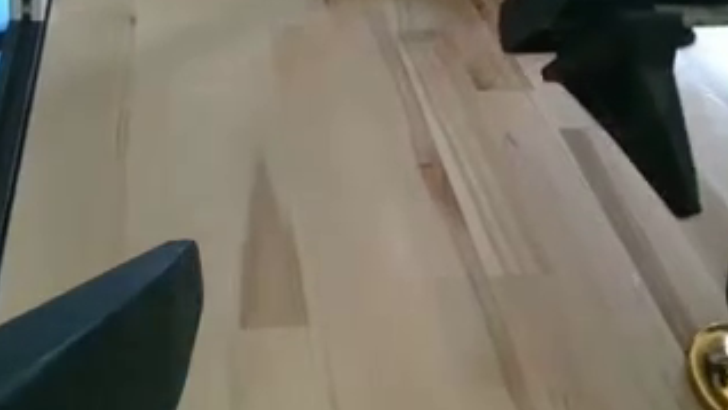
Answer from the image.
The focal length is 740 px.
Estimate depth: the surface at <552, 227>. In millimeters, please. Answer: From the viewpoint of this photo, the surface at <552, 227> is 414 mm away.
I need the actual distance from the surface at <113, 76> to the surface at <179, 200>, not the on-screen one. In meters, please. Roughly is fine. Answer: From the surface at <113, 76> to the surface at <179, 200> it is 0.11 m.
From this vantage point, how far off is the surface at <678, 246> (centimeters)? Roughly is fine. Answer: Along the camera's viewing axis, the surface at <678, 246> is 42 cm out.
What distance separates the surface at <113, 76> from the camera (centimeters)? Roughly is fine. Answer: Relative to the camera, the surface at <113, 76> sits at a depth of 45 cm.
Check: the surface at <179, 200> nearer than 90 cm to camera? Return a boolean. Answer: True
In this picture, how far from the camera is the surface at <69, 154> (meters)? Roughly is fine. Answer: Looking through the camera, the surface at <69, 154> is about 0.40 m away.
